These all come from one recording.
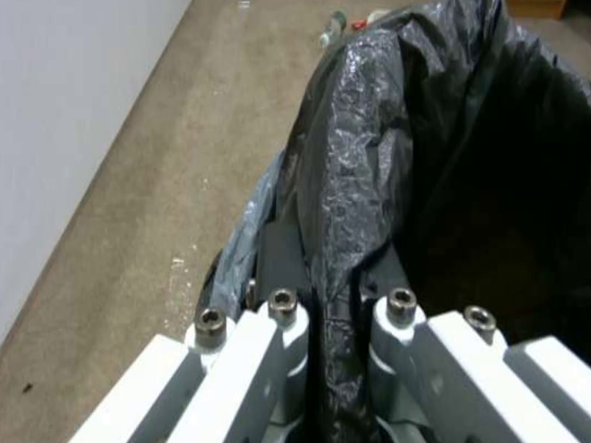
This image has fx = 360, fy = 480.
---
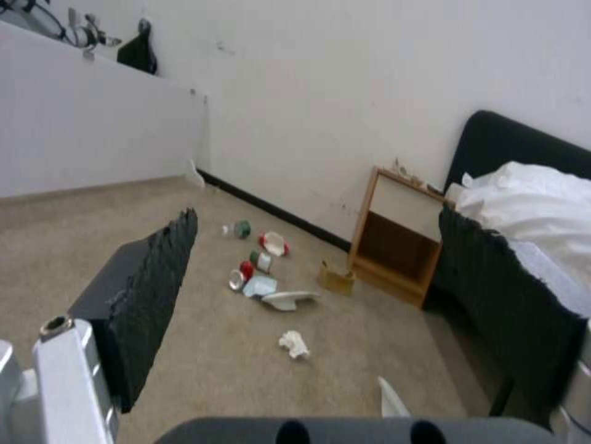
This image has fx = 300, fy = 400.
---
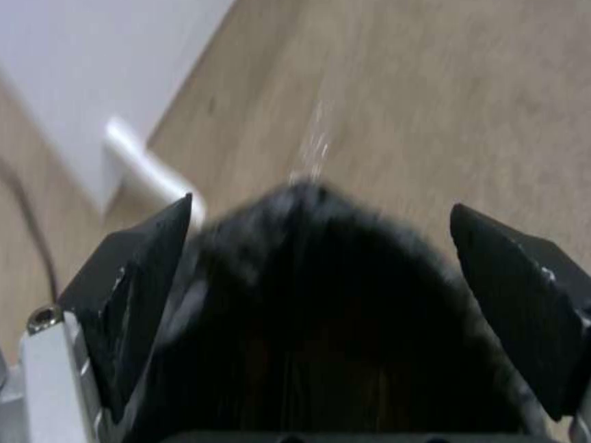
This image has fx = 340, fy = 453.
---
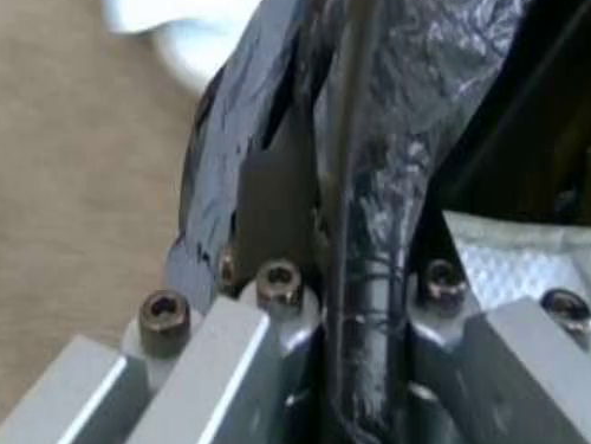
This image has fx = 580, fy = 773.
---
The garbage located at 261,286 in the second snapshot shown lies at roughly 1.083 m from the camera.
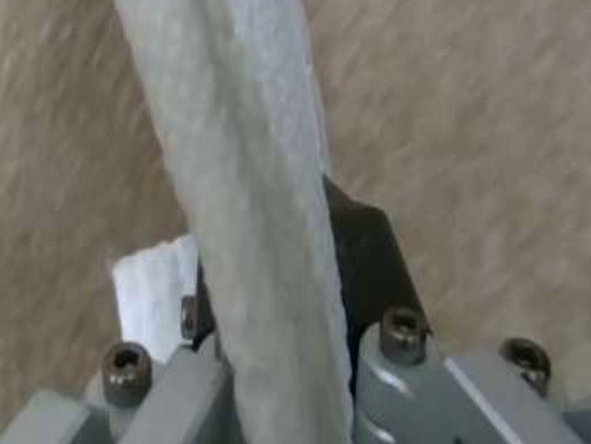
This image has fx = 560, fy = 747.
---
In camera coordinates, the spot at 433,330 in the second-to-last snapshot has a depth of 0.095 m.
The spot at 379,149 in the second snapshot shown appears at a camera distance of 1.774 m.
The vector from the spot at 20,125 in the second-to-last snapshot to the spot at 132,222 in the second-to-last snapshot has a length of 0.067 m.
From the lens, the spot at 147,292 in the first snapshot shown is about 0.619 m away.
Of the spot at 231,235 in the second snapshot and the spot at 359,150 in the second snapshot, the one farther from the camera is the spot at 359,150 in the second snapshot.
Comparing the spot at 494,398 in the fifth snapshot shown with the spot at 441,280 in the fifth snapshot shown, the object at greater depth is the spot at 441,280 in the fifth snapshot shown.
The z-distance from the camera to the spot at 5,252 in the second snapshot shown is 0.794 m.
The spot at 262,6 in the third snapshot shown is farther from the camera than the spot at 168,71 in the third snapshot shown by 0.166 m.
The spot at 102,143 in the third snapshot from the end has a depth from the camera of 0.462 m.
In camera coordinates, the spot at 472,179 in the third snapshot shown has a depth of 0.592 m.
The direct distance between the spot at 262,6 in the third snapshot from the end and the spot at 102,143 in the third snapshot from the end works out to 0.430 m.
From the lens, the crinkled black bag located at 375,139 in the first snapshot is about 0.119 m away.
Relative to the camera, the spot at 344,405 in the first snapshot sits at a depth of 0.092 m.
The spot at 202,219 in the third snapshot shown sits 0.526 m from the camera.
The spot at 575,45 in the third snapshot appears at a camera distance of 0.741 m.
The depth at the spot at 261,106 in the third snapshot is 0.624 m.
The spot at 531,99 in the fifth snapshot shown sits 0.224 m from the camera.
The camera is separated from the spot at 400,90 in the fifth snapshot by 0.202 m.
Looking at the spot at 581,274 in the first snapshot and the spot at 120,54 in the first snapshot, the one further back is the spot at 120,54 in the first snapshot.
